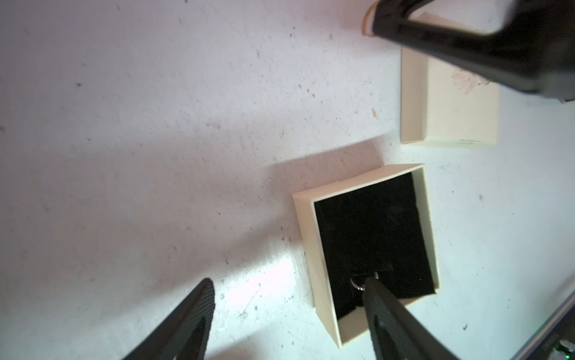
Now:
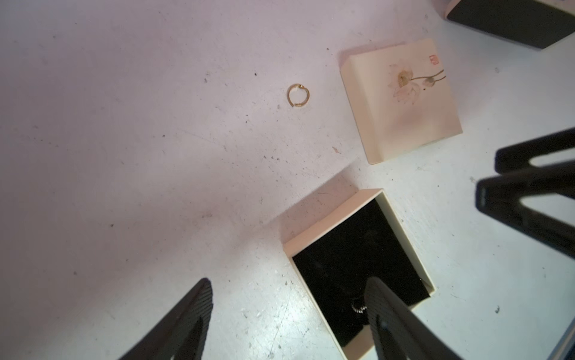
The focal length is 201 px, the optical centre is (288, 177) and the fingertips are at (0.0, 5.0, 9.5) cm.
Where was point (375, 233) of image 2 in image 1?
[400, 211]
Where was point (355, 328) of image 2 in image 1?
[347, 306]
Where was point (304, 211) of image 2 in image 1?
[324, 166]
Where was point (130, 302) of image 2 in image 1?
[78, 197]
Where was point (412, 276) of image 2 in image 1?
[423, 267]
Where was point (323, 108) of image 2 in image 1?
[375, 62]
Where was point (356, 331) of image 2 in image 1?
[348, 309]
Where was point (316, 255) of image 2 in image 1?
[328, 215]
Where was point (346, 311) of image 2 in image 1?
[344, 285]
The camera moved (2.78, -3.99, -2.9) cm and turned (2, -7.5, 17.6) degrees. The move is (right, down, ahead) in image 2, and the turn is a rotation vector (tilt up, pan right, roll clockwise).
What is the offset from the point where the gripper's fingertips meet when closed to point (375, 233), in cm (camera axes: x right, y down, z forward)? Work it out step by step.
Same point in image 1: (400, 211)
Lens distortion: small
Corrected for the turn = (400, 211) rotated by (-2, 7.5, -17.6) degrees = (444, 178)
Shift in x = 444 − 375 = 69 px
Pixels from centre = 444 − 288 = 156 px
Depth = (focal length × move right − pixels from centre × move ahead) ÷ shift = (201 × 2.78 − 156 × (-2.9)) ÷ 69 = (558.78 − (-452.4)) ÷ 69 = 1011.18 ÷ 69 = 14.7 cm
Right of the camera ≈ 6.4 cm
Down from the camera ≈ 3.8 cm
Offset = (right, down, depth) − fingertips = (6.4, 3.8, 14.7) − (0.0, 5.0, 9.5) = (6.4, -1.2, 5.2) cm
Between the fingers? no
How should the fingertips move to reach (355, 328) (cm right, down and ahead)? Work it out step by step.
Same point in image 1: (347, 306)
Lens distortion: small
Corrected for the turn = (347, 306) rotated by (-2, 7.5, -17.6) degrees = (420, 294)
Shift in x = 420 − 355 = 65 px
Pixels from centre = 420 − 288 = 132 px
Depth = (focal length × move right − pixels from centre × move ahead) ÷ shift = (201 × 2.78 − 132 × (-2.9)) ÷ 65 = (558.78 − (-382.8)) ÷ 65 = 941.58 ÷ 65 = 14.5 cm
Right of the camera ≈ 4.8 cm
Down from the camera ≈ 10.2 cm
Offset = (right, down, depth) − fingertips = (4.8, 10.2, 14.5) − (0.0, 5.0, 9.5) = (4.8, 5.2, 5.0) cm
Between the fingers? no
